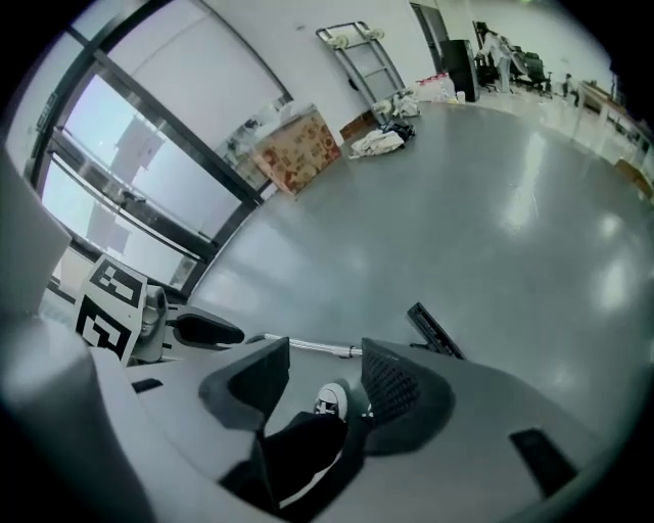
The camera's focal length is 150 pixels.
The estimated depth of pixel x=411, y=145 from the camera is 87.0 centimeters.
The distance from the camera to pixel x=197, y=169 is 105.6 centimeters.
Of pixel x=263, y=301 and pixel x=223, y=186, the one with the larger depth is pixel x=223, y=186.
